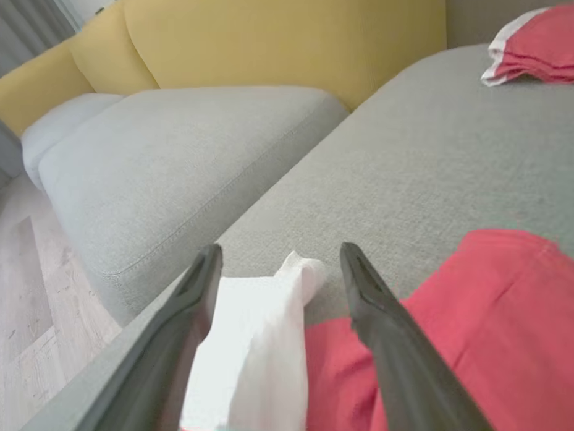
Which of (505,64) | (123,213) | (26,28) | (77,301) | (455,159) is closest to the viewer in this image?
(455,159)

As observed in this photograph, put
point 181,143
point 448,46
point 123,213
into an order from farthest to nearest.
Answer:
point 448,46, point 181,143, point 123,213

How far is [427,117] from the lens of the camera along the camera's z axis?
32.6 cm

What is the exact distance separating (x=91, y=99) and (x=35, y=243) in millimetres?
841

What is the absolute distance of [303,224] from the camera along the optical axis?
27.1 cm

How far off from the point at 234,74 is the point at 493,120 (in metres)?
0.728

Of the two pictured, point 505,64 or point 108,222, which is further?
point 108,222

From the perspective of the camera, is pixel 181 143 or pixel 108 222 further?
pixel 181 143

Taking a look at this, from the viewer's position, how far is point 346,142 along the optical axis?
358 millimetres

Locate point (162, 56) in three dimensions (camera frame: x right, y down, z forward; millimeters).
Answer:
(-453, -581, 1100)

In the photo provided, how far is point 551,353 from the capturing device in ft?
0.371

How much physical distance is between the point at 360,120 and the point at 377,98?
0.259 feet

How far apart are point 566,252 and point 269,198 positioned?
0.251 metres

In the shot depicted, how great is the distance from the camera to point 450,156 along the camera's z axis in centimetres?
26.4

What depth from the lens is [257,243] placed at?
277 mm

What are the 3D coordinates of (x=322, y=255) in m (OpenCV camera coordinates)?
(0.027, 0.031, 0.230)

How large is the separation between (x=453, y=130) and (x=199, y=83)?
3.074 ft

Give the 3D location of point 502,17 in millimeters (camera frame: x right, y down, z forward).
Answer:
(436, -402, 612)

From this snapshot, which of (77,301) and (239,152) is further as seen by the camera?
(77,301)

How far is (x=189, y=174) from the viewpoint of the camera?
487mm

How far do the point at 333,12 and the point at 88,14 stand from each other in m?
2.456

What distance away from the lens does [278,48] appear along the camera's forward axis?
26.41 inches

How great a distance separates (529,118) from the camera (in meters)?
0.268
